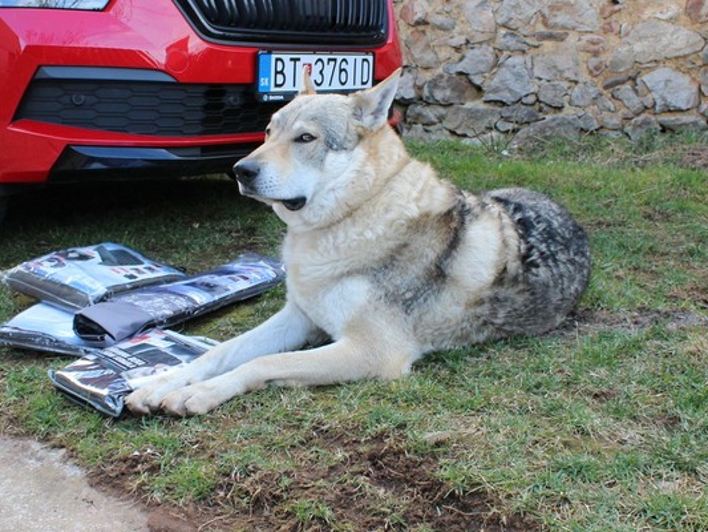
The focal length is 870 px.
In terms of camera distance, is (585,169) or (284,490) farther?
(585,169)

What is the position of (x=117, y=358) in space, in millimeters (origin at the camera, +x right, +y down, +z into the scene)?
(-840, 328, 3066)

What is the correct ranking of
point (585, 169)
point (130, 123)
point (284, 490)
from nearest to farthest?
1. point (284, 490)
2. point (130, 123)
3. point (585, 169)

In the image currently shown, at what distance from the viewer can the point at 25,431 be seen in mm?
2770

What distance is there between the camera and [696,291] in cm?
396

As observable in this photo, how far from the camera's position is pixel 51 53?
11.9 ft

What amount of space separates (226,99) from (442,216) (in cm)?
136

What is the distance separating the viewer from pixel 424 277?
324 cm

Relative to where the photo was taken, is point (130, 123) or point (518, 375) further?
point (130, 123)

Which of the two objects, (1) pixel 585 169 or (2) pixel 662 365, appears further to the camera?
(1) pixel 585 169

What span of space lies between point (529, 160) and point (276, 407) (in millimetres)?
4548

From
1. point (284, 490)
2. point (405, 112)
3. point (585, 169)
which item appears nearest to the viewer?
point (284, 490)

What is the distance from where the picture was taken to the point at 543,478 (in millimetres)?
2331

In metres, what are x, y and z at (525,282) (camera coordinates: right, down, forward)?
(0.67, 0.06, 3.44)

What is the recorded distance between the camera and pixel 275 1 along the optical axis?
4.21 m

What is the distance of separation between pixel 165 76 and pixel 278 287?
3.54 ft

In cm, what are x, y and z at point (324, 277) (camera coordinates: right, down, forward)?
(-11, 4, 318)

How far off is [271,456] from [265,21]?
2429mm

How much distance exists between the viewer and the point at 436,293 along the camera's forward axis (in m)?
3.25

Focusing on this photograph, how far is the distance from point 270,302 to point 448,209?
0.98m

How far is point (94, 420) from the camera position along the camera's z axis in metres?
2.77

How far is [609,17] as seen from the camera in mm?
6897

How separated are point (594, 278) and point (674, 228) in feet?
3.69
